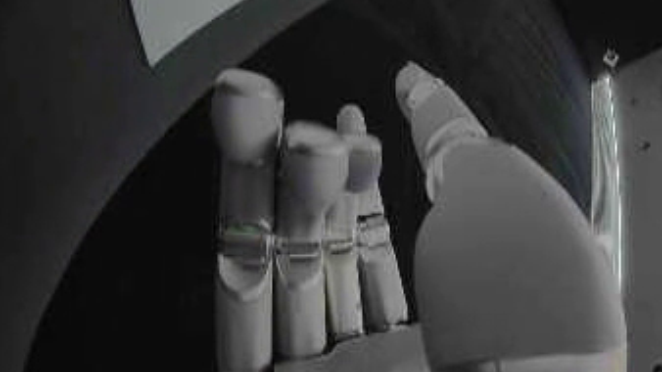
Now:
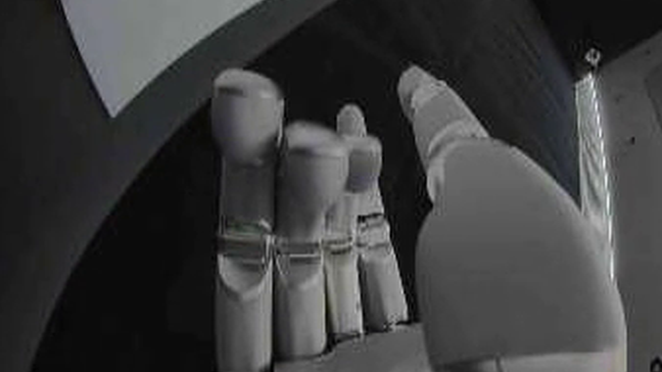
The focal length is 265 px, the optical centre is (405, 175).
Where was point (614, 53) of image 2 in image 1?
[631, 57]
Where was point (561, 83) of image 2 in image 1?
[577, 81]
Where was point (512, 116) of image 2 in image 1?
[528, 110]
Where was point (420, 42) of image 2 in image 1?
[440, 29]
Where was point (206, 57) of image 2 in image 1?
[243, 20]
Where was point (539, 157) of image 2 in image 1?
[553, 153]
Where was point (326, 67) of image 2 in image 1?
[348, 47]
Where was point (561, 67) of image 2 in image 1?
[577, 65]
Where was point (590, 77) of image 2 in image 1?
[607, 78]
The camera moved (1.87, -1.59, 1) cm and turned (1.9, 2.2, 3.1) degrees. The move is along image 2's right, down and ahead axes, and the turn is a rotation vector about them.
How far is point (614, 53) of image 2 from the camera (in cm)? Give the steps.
Same point in image 1: (631, 57)
Lens distortion: too large to triangulate
Depth by eye ≈ 190.5 cm
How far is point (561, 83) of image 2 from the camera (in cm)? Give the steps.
Same point in image 1: (577, 81)
Lens distortion: too large to triangulate
Depth by eye ≈ 193.6 cm
